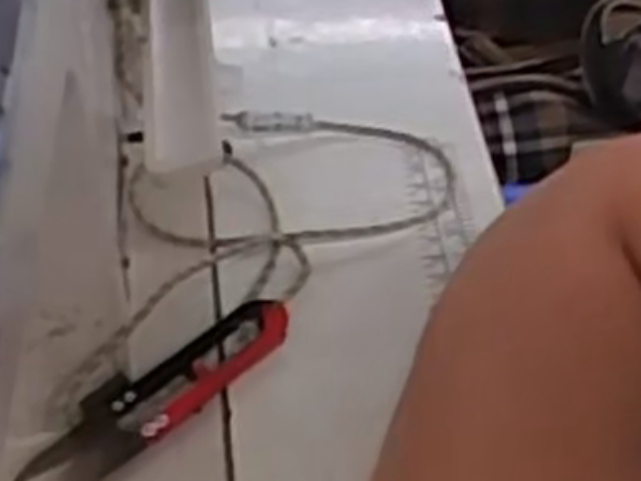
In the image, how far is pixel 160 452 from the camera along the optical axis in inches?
15.34

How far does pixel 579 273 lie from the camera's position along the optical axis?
36.2 cm

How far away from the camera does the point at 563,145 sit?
0.609 m

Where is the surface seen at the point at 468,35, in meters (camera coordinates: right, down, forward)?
(0.079, -0.109, 0.685)

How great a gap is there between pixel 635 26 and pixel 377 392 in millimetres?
294

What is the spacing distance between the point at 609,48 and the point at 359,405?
0.945 feet

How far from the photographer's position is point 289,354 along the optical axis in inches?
16.68

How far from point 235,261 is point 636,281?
15.5 cm

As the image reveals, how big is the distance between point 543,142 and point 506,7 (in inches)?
4.41

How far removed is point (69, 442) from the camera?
1.271ft

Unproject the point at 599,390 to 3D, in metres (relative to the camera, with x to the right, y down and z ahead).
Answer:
(0.075, 0.040, 0.339)

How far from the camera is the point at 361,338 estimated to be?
42.9 cm

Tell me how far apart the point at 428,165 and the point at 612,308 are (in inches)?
6.08

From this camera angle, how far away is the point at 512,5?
2.268ft

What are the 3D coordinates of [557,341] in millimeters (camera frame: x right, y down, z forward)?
(66, 28, 353)

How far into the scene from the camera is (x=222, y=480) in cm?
38.6

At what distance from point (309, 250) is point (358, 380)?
0.060m

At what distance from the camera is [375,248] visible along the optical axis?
18.11 inches
